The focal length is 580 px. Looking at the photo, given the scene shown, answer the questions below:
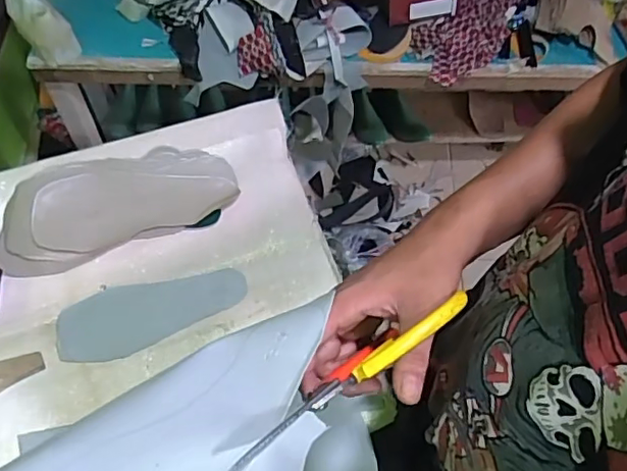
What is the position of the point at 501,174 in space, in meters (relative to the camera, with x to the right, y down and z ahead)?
(0.141, -0.045, 0.434)

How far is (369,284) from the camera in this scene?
400mm

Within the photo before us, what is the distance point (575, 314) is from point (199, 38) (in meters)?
0.915

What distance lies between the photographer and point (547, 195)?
0.436 m

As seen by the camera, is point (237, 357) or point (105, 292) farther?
point (105, 292)

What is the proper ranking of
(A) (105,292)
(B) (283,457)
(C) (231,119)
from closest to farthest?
(B) (283,457) < (A) (105,292) < (C) (231,119)

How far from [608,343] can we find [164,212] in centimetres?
62.6

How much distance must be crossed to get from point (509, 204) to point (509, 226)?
1.7 centimetres

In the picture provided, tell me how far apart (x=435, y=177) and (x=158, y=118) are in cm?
76.8

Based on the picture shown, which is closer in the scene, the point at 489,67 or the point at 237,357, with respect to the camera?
the point at 237,357

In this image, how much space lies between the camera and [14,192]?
2.552 ft

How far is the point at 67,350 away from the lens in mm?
712

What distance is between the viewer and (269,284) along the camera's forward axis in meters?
0.773

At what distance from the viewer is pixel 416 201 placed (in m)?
1.621

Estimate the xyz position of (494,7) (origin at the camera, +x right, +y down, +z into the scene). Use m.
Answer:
(0.341, -0.426, 1.096)

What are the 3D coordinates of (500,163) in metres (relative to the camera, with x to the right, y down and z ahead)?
(0.143, -0.055, 0.442)

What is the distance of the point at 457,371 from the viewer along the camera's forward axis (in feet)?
1.380

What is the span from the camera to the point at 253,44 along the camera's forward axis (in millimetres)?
1043

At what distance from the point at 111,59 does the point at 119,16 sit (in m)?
0.104

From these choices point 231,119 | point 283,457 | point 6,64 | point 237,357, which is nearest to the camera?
point 283,457

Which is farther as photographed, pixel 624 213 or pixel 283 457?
pixel 283 457

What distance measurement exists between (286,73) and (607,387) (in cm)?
88.8

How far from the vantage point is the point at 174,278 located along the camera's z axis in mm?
778
